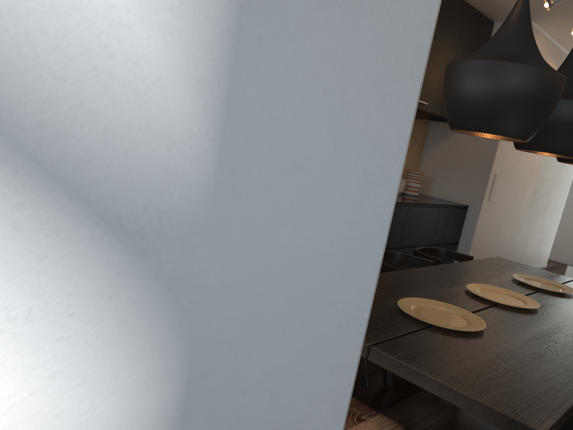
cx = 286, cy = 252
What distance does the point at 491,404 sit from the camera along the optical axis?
1.35m

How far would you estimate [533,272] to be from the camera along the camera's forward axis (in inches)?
133

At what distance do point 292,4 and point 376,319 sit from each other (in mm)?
1738

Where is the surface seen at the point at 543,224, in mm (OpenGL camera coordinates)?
(3654, 391, -7048)

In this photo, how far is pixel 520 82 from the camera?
5.30 feet

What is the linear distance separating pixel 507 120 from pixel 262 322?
1.70 meters

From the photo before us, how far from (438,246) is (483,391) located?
395cm

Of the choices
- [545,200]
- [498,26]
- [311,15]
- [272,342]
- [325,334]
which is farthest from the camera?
[545,200]

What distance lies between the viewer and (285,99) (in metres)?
0.20

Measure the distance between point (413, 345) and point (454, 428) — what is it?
3.67 feet

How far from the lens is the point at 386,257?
10.7ft

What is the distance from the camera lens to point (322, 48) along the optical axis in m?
0.21

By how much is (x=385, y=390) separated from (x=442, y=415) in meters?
0.33

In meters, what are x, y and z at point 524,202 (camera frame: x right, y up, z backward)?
(3.01, 0.63, -6.25)

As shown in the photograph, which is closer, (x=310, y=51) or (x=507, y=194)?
(x=310, y=51)

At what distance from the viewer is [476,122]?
5.66 ft

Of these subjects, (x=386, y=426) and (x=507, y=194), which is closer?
(x=386, y=426)

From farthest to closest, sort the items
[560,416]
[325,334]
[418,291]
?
1. [418,291]
2. [560,416]
3. [325,334]

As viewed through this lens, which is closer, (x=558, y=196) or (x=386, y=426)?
(x=386, y=426)

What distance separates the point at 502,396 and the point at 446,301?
35.3 inches

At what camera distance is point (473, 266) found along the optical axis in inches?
126

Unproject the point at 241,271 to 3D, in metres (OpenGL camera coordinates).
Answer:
(-0.02, -0.01, -0.21)

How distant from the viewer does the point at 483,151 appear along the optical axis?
5.30m
